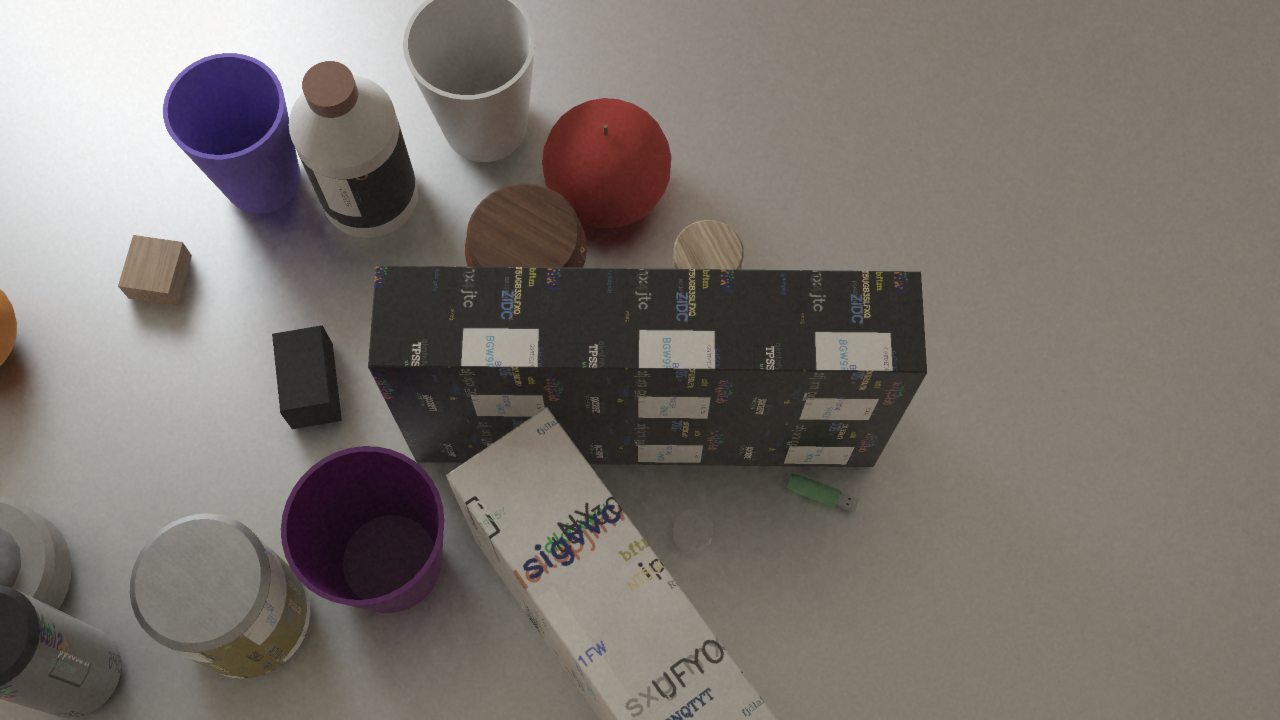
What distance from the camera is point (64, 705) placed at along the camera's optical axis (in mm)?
807

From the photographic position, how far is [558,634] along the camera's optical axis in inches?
28.09

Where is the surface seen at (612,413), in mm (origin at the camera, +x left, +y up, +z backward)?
(15, -30, -804)

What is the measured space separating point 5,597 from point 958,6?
0.714 metres

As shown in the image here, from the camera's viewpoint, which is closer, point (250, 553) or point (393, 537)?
point (250, 553)

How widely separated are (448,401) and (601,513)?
0.114 m

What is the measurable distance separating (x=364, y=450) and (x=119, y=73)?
0.373 metres

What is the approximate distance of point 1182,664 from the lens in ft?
2.826

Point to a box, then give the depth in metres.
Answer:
(651, 361), 0.737 metres

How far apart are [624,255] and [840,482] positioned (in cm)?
20.3

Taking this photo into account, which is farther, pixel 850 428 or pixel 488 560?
pixel 488 560

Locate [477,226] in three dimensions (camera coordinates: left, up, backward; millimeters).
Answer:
(95, 78, -848)

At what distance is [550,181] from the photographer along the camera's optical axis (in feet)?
3.000

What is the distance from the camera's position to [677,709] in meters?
0.701

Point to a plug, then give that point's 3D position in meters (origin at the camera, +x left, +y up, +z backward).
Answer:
(822, 492), at (-0.111, -0.081, -0.883)

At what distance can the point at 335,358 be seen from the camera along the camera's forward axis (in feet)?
3.034

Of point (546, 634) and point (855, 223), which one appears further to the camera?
point (855, 223)

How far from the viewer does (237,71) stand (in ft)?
2.956

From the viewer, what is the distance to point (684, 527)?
872 millimetres
